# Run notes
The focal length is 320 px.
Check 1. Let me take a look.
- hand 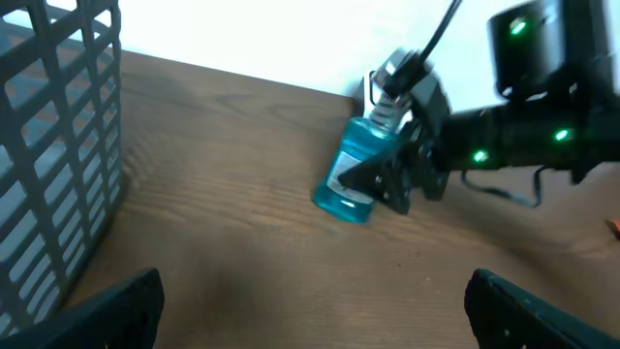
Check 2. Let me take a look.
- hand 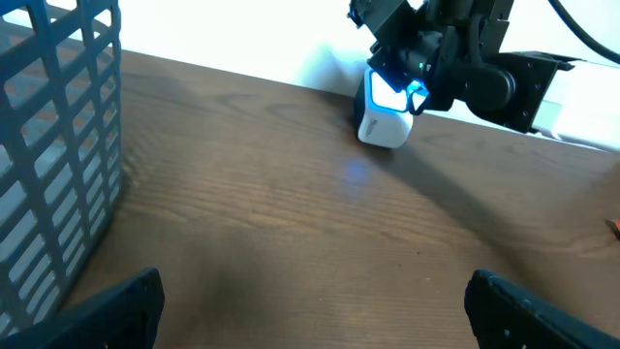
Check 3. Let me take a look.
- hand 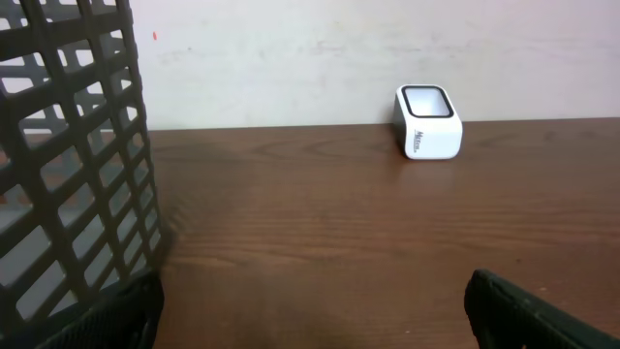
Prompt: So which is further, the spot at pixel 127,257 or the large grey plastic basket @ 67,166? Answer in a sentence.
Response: From the camera's viewpoint, the farther of the spot at pixel 127,257 and the large grey plastic basket @ 67,166 is the spot at pixel 127,257.

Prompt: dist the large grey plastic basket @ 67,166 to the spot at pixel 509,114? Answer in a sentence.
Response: As the crow flies, the large grey plastic basket @ 67,166 to the spot at pixel 509,114 is 72.9 centimeters.

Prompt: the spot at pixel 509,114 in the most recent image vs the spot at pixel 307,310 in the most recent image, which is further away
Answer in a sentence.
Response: Between the spot at pixel 509,114 in the most recent image and the spot at pixel 307,310 in the most recent image, the object deeper in the scene is the spot at pixel 509,114 in the most recent image.

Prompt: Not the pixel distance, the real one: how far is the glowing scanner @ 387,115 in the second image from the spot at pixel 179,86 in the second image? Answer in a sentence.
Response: Between the glowing scanner @ 387,115 in the second image and the spot at pixel 179,86 in the second image, the distance is 35.1 centimeters.

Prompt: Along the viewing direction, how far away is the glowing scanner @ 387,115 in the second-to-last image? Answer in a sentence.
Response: From where the picture was taken, the glowing scanner @ 387,115 in the second-to-last image is about 52.3 centimeters away.

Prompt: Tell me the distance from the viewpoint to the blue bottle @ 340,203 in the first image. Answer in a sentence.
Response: Measured from the camera, the blue bottle @ 340,203 in the first image is 40.0 centimeters away.

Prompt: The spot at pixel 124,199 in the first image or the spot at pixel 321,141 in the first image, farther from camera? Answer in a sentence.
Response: Between the spot at pixel 124,199 in the first image and the spot at pixel 321,141 in the first image, the greater distance from the camera belongs to the spot at pixel 321,141 in the first image.

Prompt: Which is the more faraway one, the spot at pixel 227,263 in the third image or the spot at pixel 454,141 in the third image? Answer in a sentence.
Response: Given the spot at pixel 227,263 in the third image and the spot at pixel 454,141 in the third image, the farther one from the lens is the spot at pixel 454,141 in the third image.

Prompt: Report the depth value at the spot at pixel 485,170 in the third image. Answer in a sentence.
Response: The spot at pixel 485,170 in the third image sits 47.8 centimeters from the camera.

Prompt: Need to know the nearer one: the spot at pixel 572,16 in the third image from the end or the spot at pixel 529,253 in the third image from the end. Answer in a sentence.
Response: Comparing the spot at pixel 572,16 in the third image from the end and the spot at pixel 529,253 in the third image from the end, the smaller distance from the camera belongs to the spot at pixel 572,16 in the third image from the end.

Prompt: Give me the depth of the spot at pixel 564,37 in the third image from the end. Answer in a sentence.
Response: The spot at pixel 564,37 in the third image from the end has a depth from the camera of 21.8 centimeters.

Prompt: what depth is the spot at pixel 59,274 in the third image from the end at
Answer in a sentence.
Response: In camera coordinates, the spot at pixel 59,274 in the third image from the end has a depth of 22.2 centimeters.

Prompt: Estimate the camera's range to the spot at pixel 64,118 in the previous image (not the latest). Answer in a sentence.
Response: The depth of the spot at pixel 64,118 in the previous image (not the latest) is 17.2 centimeters.

